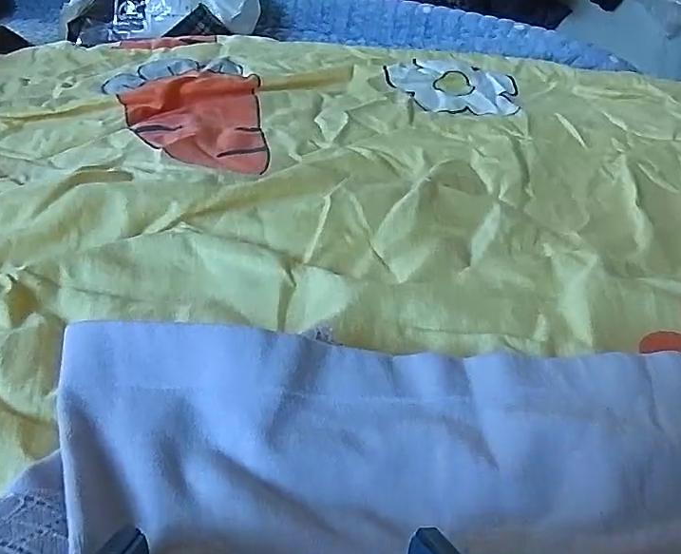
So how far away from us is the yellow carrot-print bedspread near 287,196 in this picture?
31.9 centimeters
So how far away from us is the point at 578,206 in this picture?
34.7 centimeters
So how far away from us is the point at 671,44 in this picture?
134.0 centimeters
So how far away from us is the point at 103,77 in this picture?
45.2 centimeters
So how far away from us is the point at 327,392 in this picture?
20.6 centimeters
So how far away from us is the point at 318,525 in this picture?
17.3 centimeters
